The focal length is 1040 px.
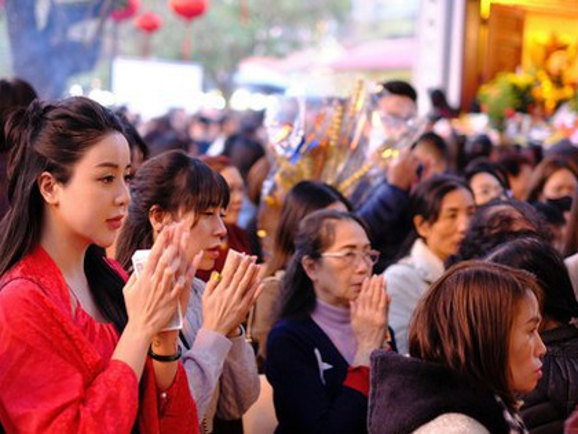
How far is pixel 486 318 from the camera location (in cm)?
220

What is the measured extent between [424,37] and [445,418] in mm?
11385

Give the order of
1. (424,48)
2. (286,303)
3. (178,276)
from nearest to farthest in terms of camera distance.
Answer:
(178,276) < (286,303) < (424,48)

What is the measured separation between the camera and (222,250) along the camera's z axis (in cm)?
413

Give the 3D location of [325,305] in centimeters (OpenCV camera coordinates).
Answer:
(12, 28, 332)

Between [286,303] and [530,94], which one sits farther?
[530,94]

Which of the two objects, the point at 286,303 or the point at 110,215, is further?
the point at 286,303

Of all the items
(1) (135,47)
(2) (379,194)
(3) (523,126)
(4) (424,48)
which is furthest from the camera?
(1) (135,47)

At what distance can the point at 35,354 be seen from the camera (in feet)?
6.14

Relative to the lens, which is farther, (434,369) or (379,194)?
(379,194)

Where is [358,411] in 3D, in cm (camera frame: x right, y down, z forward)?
(19, 54, 293)

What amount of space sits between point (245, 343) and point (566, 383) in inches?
33.7

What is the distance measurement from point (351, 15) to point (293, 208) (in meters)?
28.1

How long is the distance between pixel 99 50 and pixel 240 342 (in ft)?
32.0

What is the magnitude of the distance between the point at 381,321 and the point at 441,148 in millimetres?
4281

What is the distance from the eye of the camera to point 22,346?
1873mm

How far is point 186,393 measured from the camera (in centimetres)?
218

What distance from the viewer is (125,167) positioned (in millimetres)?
2086

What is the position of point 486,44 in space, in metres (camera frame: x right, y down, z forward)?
(2.40, -2.09, 12.70)

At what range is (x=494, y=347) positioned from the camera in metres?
2.20

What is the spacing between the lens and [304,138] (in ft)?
17.3

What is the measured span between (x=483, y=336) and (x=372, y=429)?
31 cm

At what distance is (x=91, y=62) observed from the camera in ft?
38.5
